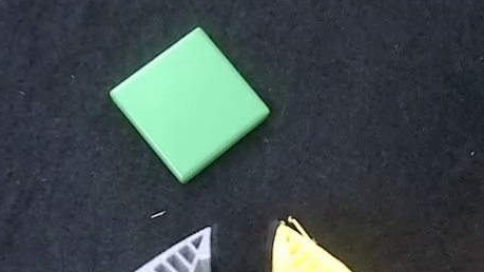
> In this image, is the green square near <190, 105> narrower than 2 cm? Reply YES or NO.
NO.
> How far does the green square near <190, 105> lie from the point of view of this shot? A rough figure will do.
It's about 14 cm away.
